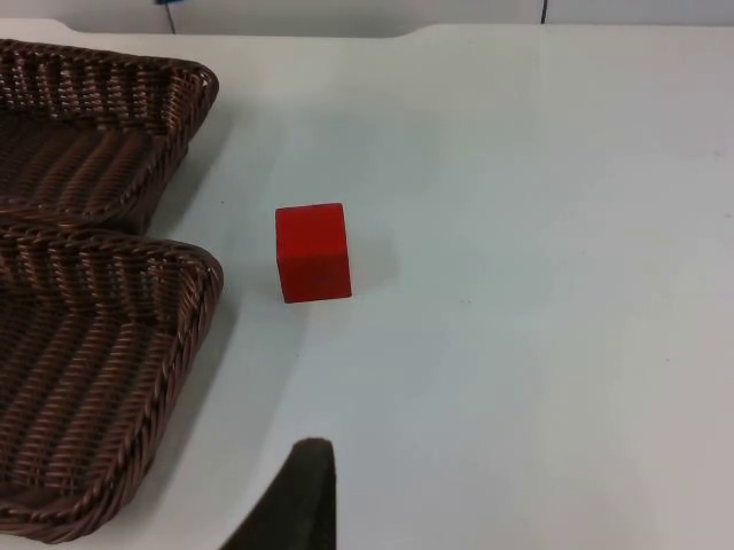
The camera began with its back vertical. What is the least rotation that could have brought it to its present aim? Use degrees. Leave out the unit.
48
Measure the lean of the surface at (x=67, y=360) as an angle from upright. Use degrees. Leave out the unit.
89
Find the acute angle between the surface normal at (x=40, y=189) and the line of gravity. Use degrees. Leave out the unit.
2
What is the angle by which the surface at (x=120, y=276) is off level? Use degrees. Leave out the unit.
74
